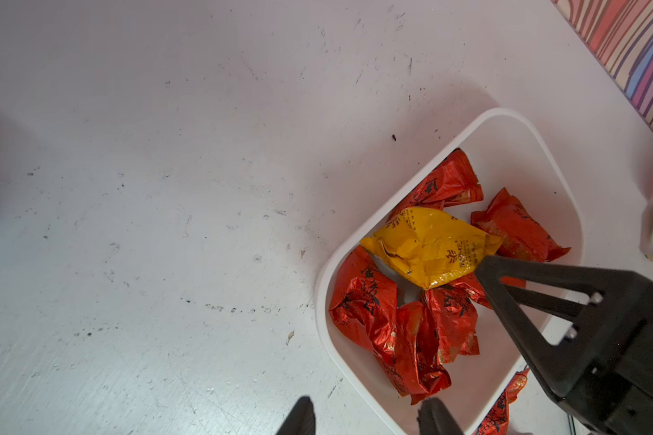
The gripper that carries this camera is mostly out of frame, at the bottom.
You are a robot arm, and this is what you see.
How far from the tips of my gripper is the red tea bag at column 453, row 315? approx. 15.7 cm
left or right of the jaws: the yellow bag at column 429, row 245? right
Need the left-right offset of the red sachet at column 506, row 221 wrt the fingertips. 13.1 cm right
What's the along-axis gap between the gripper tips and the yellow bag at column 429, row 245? approx. 14.2 cm
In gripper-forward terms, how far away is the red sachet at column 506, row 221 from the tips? approx. 19.7 cm
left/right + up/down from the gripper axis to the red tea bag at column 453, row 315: 6.9 cm right, then 6.5 cm down
